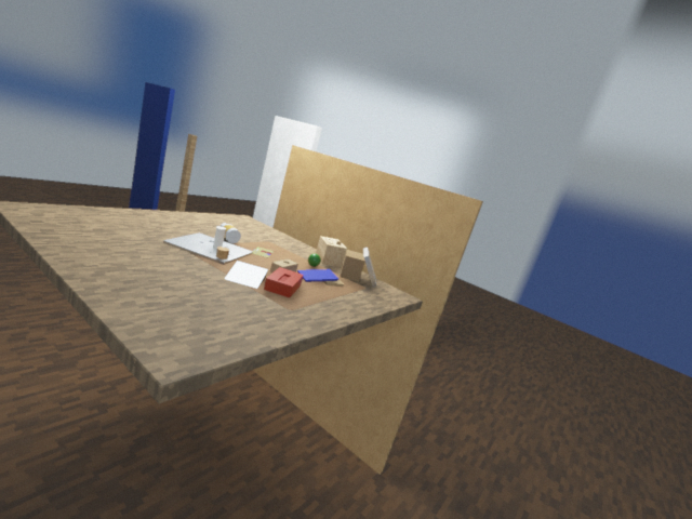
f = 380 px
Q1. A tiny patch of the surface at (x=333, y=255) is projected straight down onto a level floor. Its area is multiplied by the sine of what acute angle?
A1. ~0 deg.

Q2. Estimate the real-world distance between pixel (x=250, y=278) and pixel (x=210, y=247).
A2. ~0.227 m.

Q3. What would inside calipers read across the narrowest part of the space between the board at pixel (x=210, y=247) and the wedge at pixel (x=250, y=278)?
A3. ~0.039 m.

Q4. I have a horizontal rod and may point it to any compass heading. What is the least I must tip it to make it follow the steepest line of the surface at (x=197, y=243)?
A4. ~0 deg.

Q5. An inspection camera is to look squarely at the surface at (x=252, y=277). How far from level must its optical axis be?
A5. ~72 deg.

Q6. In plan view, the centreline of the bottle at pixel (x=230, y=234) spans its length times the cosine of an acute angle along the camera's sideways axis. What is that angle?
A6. ~53 deg.

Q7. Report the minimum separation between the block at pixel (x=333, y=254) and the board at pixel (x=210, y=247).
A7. ~0.235 m.

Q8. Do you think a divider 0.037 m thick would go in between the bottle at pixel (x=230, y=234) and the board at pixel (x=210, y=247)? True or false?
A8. False.

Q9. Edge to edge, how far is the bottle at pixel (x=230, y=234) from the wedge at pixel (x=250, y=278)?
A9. ~0.234 m.

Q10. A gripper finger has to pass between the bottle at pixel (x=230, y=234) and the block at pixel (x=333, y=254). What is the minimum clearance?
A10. ~0.270 m.

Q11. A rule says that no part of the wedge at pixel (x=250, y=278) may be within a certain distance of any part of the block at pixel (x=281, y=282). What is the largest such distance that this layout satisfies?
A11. ~0.016 m.

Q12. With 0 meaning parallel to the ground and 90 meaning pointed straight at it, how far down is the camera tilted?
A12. ~15 deg.

